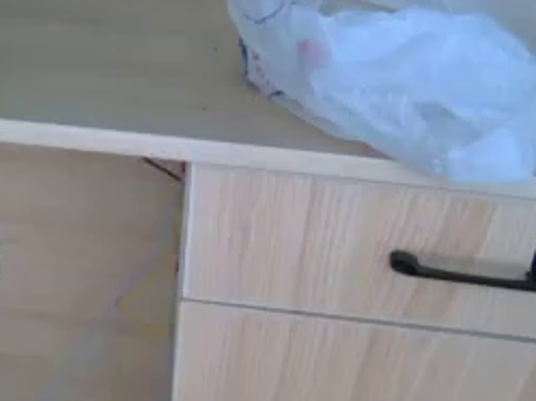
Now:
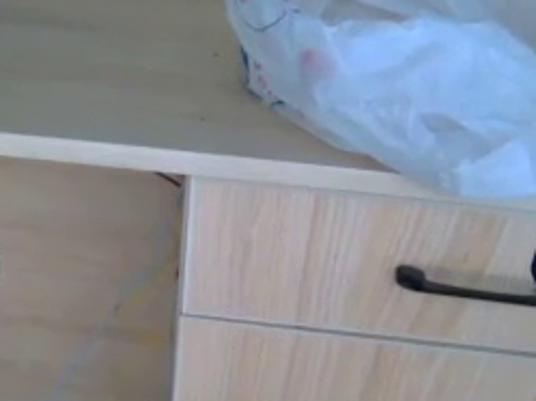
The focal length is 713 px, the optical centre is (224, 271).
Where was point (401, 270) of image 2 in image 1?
[395, 255]
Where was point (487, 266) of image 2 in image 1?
[478, 251]
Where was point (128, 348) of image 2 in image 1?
[128, 341]
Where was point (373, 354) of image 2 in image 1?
[368, 339]
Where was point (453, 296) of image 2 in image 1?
[445, 280]
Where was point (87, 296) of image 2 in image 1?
[88, 289]
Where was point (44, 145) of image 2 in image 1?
[49, 132]
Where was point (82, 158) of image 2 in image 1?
[87, 145]
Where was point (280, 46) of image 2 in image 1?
[278, 36]
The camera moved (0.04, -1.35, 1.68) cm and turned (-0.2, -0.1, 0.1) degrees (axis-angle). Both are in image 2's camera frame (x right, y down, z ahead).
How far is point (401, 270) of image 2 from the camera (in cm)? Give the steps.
Match in image 1: (395, 255)
Lens distortion: small
Corrected for the turn = (395, 255) rotated by (0.2, 0.1, -0.1) degrees = (396, 252)
Disparity in y = 252 − 270 = -18 px
Pixels from centre = 252 − 271 = -19 px
Depth = (focal length × move down − pixels from centre × move ahead) ÷ disparity = (713 × (-1.35) − (-19) × 1.68) ÷ (-18) = (-962.55 − (-31.92)) ÷ (-18) = -930.63 ÷ (-18) = 51.7 cm
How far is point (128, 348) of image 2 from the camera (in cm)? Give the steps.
Match in image 1: (128, 341)
Lens distortion: small
Corrected for the turn = (128, 341) rotated by (0.2, 0.1, -0.1) degrees = (129, 339)
Disparity in y = 339 − 348 = -9 px, too small to triangulate
Estimated depth ≈ 122.8 cm
